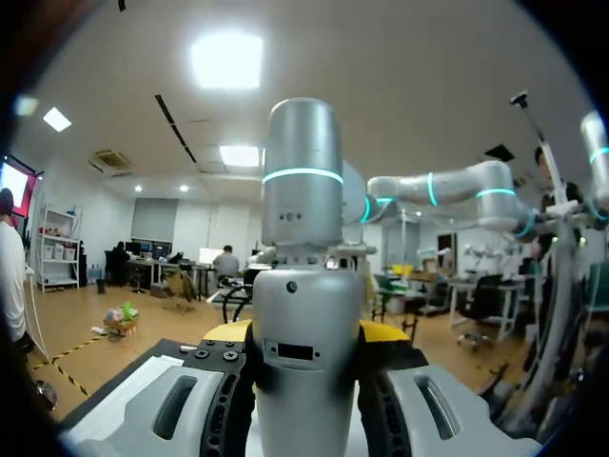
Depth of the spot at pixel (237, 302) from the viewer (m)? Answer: 1.218 m.
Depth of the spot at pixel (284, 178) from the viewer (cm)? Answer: 20.4 cm.
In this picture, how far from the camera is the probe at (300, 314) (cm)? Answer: 7.1 cm.
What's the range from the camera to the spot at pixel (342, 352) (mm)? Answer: 72 mm.
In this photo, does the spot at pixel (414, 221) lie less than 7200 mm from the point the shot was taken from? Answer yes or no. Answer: Yes.
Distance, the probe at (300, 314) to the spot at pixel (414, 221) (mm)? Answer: 5076 mm.
